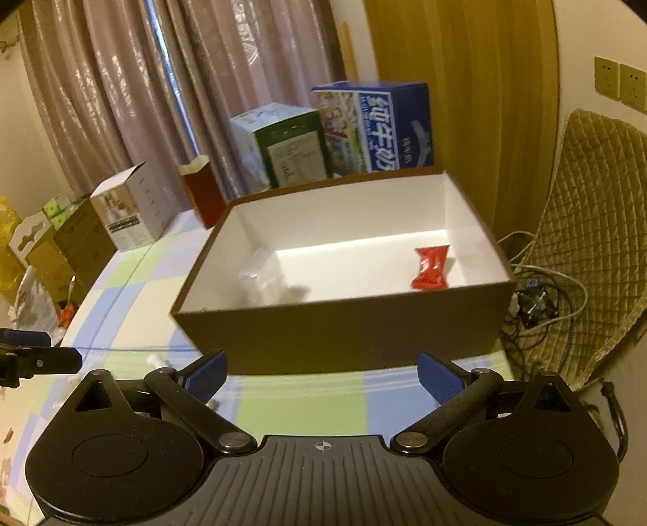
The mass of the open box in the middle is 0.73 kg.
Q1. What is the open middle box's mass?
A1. 0.73 kg

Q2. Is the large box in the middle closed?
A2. No, it's open.

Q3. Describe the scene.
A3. A black robotic gripper faces a table covered with a checked cloth in blue, green and white. On the table is an open box with a white interior, holding a small red packet and a clear plastic item. Several other boxes stand around it, with shiny curtains, a wooden panel and a quilted chair behind.

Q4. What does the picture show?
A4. A black gripper in front of an open brown and white box on a table with a checked cloth, with other cartons around it.

Q5. Which is nearer to us in this shot, the red candy at column 431, row 267 or the spot at pixel column 545, row 141?
A5. The red candy at column 431, row 267.

Q6. Measured from the camera, is the spot at pixel column 451, row 238 farther than the spot at pixel column 190, row 374? (yes/no)
A6. Yes.

Q7. Is the separation between the brown box at column 344, row 336 and the camera under 22 inches? (yes/no)
A7. Yes.

Q8. In this photo, does the spot at pixel column 413, row 422 lie less than 6 inches from the point the shot was taken from? (yes/no)
A8. No.

